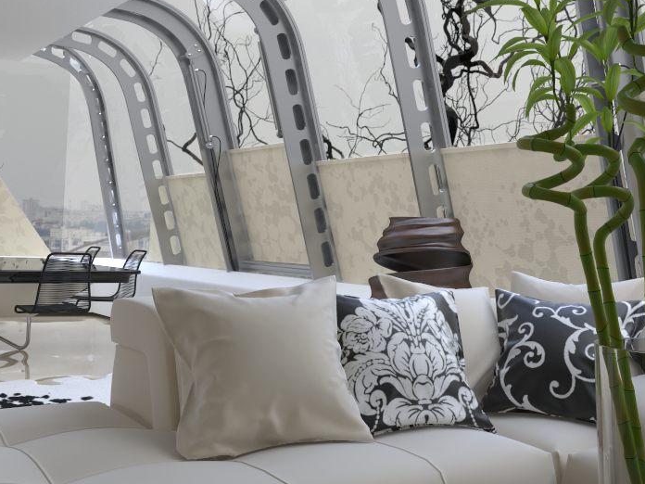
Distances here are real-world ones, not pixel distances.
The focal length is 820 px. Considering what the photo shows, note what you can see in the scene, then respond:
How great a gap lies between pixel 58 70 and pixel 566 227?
24.2 ft

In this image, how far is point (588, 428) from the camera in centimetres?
275

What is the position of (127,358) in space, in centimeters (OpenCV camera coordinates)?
(-69, 41, 300)

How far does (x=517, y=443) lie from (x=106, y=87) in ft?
28.8

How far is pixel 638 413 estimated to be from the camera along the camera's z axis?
3.84 ft

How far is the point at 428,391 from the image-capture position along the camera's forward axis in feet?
8.66

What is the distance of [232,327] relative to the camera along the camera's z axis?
96.8 inches

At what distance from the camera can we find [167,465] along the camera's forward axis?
218cm

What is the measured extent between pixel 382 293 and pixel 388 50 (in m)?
2.11

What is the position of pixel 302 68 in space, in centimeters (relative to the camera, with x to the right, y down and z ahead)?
(-17, -144, 678)

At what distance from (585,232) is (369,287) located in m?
5.10

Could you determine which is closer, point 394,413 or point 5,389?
point 394,413

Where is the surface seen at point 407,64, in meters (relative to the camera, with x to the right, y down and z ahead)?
(0.57, -1.20, 5.49)

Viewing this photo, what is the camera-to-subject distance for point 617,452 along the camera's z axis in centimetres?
120

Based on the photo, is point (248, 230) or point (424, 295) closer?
point (424, 295)

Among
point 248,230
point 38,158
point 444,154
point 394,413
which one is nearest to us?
point 394,413

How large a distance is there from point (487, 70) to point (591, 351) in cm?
277

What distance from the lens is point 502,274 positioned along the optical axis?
17.9 ft

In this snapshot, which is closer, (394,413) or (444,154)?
(394,413)

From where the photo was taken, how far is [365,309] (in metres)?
2.76

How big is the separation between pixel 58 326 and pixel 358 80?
5.01 metres

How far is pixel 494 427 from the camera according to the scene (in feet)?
8.90

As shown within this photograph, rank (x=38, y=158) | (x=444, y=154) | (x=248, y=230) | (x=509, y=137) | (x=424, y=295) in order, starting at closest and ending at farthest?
(x=424, y=295), (x=509, y=137), (x=444, y=154), (x=248, y=230), (x=38, y=158)
